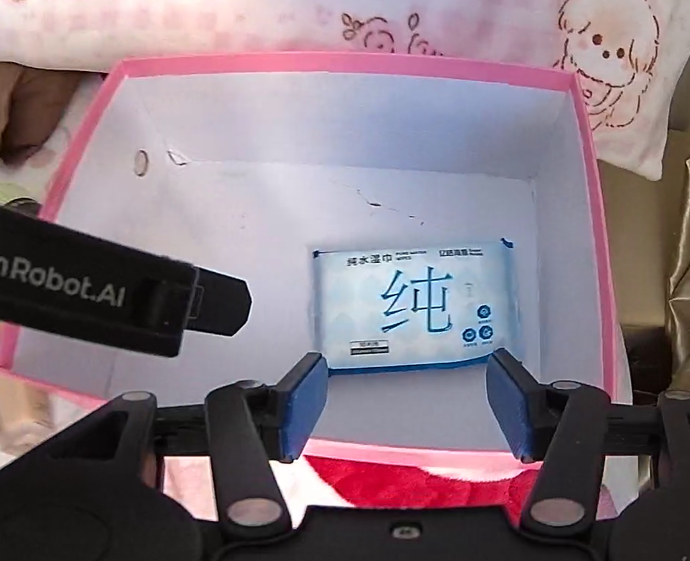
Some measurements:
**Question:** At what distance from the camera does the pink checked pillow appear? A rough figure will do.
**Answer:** This photo doesn't show any pink checked pillow.

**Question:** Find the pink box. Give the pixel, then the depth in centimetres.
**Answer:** (x=342, y=65), 27 cm

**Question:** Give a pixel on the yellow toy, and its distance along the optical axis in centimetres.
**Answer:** This image doesn't seem to have a yellow toy in it.

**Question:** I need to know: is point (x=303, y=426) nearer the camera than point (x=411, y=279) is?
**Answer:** yes

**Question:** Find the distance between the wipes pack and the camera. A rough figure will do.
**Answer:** The depth is 29 cm.

